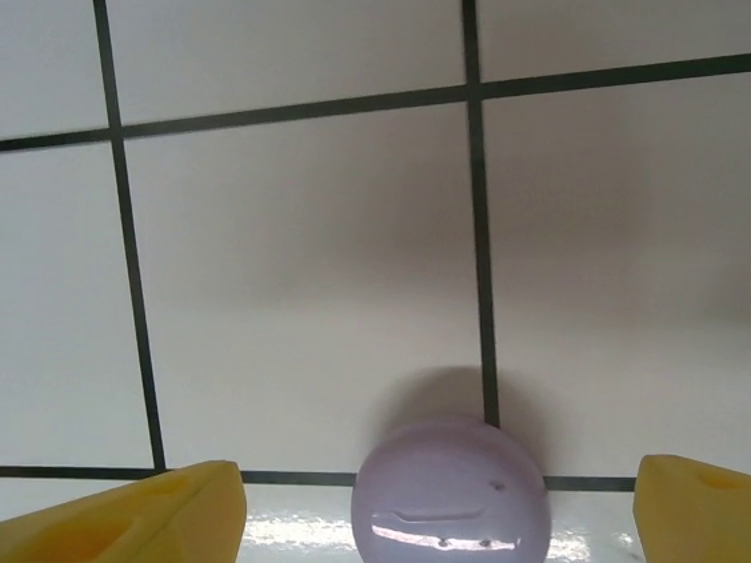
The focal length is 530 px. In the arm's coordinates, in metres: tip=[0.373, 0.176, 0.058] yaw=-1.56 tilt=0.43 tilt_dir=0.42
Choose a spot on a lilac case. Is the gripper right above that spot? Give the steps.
Lilac case: at (451, 506)
Where the gripper would land: (463, 420)
Offset right in the picture ≈ -0.002 m
Offset up in the picture ≈ -0.019 m
Picture right, in the arm's axes = (cos(yaw), sin(yaw)) = (cos(-1.56), sin(-1.56)) = (0.011, -1.000)
Picture up, in the arm's axes = (-sin(yaw), cos(yaw)) = (1.000, 0.011)
Move = offset right × picture right + offset up × picture up = -0.002 × (0.011, -1.000) + (-0.019) × (1.000, 0.011) = (-0.019, 0.002) m
New position = tip + move = (0.373, 0.176) + (-0.019, 0.002) = (0.354, 0.178) m
Distance to move = √((-0.019)² + 0.002²) = 0.019 m
Lined up (within 0.02 m)? 0.019 < 0.02, so yes
